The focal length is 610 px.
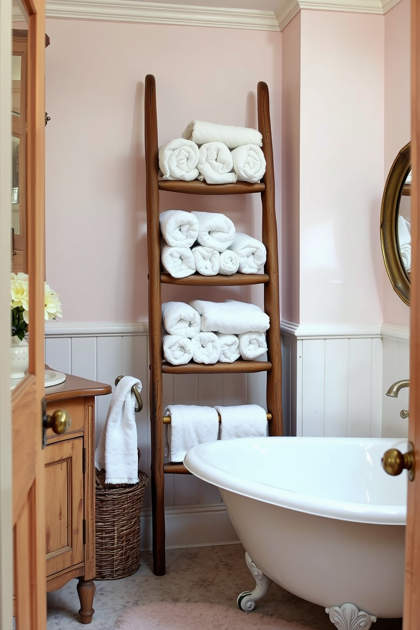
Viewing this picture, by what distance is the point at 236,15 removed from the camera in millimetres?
2756

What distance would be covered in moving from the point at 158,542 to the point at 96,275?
1176 millimetres

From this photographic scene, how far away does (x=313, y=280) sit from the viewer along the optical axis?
2.68m

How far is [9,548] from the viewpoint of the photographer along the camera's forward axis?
805 mm

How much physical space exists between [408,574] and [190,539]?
196 cm

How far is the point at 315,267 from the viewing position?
268cm

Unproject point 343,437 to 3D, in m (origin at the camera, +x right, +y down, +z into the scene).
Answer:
(0.55, 0.51, 2.51)

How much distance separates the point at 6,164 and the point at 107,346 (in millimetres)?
1996

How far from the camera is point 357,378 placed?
2.74 m

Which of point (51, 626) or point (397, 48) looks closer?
point (51, 626)

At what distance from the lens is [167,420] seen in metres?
2.50

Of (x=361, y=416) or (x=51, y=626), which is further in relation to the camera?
(x=361, y=416)

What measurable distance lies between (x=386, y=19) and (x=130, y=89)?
3.83ft

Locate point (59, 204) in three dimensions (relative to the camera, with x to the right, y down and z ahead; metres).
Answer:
(-0.66, -0.49, 2.68)

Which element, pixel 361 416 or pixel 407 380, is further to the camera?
pixel 361 416

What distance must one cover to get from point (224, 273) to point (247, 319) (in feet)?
0.70

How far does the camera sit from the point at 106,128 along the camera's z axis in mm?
2711

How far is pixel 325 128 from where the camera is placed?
266 centimetres

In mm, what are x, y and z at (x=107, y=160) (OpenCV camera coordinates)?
(-456, -690, 2719)

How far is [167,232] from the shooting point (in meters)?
2.43

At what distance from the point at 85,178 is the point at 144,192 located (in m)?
0.27
